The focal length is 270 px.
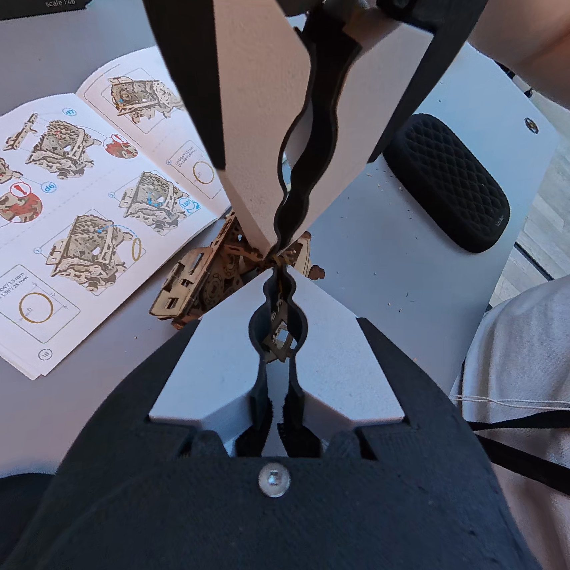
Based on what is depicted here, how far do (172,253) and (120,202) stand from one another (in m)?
0.050

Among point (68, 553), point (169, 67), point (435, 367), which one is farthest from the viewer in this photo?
point (435, 367)

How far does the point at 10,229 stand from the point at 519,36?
0.363 meters

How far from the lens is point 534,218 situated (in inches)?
74.24

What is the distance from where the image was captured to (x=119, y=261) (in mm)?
176

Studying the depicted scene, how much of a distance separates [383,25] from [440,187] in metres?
0.277

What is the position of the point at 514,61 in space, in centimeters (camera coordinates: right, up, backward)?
(18.1, 17.6, -21.9)

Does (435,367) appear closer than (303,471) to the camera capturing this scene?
No

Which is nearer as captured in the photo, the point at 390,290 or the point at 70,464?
the point at 70,464

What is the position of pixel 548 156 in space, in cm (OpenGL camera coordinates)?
(45.9, 22.3, -47.9)

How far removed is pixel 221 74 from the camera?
0.225ft

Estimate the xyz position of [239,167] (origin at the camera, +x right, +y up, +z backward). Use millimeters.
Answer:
(-15, 38, -90)

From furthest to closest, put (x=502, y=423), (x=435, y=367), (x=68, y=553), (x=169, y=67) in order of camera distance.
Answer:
(x=435, y=367)
(x=502, y=423)
(x=169, y=67)
(x=68, y=553)

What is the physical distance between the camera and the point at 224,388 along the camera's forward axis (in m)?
0.071

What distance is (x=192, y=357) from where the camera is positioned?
80 mm

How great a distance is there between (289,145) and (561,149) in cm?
354.1

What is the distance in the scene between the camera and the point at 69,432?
0.144 m

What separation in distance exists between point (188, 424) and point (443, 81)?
0.575 meters

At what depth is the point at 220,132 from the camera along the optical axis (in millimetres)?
79

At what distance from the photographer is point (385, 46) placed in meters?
0.077

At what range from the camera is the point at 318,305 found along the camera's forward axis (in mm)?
102

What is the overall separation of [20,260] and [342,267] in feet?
0.747
